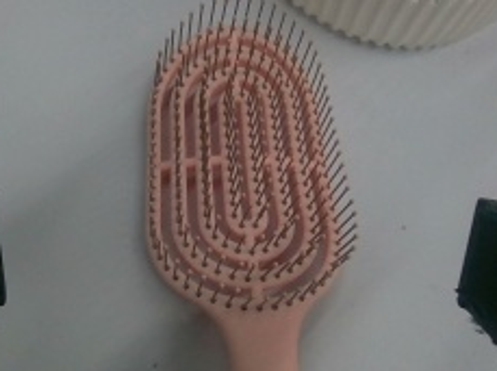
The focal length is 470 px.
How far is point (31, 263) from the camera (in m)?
0.17
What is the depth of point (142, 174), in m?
0.19
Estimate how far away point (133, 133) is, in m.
0.20
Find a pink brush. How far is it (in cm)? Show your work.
Pixel: (246, 192)
Opposite edges: (148, 220), (352, 220)
Size in the image = 352 - 148 = 204 px
Physical size ~ 7.9 cm
Depth = focal length * physical size / size in the image = 470 * 7.9 / 204 = 18.2 cm
